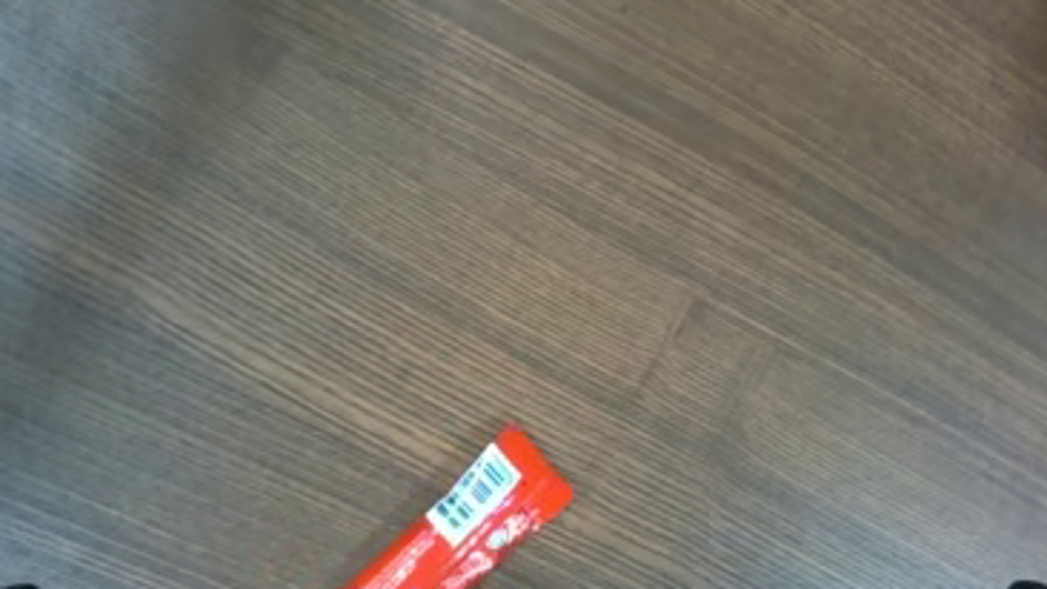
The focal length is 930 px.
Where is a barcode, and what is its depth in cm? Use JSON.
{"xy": [490, 476], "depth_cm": 31.1}
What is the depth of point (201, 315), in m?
0.297
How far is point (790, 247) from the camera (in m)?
0.341
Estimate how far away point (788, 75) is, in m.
0.340
